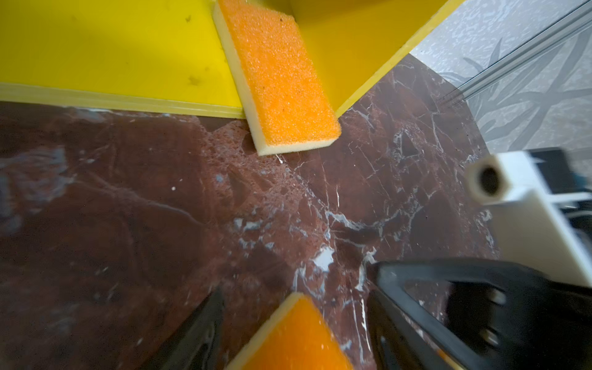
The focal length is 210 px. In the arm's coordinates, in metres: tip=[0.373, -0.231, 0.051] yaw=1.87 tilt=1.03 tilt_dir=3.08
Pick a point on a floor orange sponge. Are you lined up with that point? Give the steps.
Floor orange sponge: pixel (291, 339)
Where the gripper would land, going straight down: (258, 302)
Gap right in the picture ≈ 0.013 m
Gap up in the picture ≈ -0.016 m
Picture right, in the arm's axes = (cos(yaw), sin(yaw)) = (cos(1.87), sin(1.87)) = (-0.295, 0.956)
Picture up, in the arm's axes = (-sin(yaw), cos(yaw)) = (-0.956, -0.295)
Move = gap right × picture right + gap up × picture up = 0.013 × (-0.295, 0.956) + (-0.016) × (-0.956, -0.295) = (0.011, 0.017) m
Goal = tip + move = (0.373, -0.231) + (0.011, 0.017) = (0.384, -0.214) m
Length of the move = √(0.011² + 0.017²) = 0.02025 m
Lined up (within 0.02 m)? 0.02025 ≥ 0.02, so no
